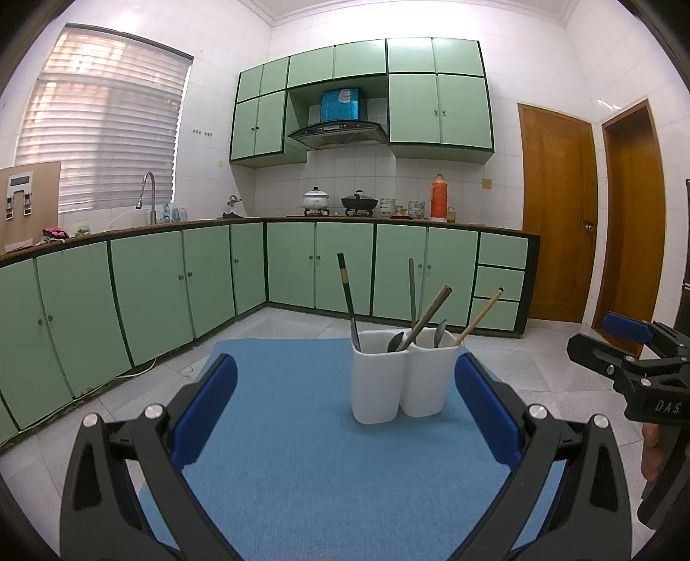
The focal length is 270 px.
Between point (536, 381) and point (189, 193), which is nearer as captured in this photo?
point (536, 381)

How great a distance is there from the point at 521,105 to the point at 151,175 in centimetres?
312.3

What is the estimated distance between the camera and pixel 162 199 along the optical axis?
5.303ft

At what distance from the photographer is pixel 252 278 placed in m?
2.08

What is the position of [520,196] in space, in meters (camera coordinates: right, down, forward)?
(1.540, -0.783, 1.903)

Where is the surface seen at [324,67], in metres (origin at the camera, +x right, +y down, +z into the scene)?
(-0.203, -1.904, 1.741)

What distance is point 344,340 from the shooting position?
2.029ft

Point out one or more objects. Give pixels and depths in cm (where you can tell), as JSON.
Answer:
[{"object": "white two-compartment utensil holder", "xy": [399, 378], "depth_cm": 33.7}, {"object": "dark chopstick", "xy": [347, 294]}, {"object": "blue mat", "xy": [302, 453], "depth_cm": 28.8}]

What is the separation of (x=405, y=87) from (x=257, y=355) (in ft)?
6.85

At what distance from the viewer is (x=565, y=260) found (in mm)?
1876

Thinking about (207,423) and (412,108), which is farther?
(412,108)

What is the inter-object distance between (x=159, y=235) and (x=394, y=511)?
1.54m

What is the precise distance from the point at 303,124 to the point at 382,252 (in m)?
1.58

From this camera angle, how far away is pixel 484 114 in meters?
1.47

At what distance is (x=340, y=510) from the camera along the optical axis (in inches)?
8.13

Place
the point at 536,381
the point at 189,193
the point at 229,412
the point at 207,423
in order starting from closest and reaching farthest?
the point at 207,423
the point at 229,412
the point at 536,381
the point at 189,193

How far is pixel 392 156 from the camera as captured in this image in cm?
220.4

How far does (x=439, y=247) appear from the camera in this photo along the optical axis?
5.705 ft
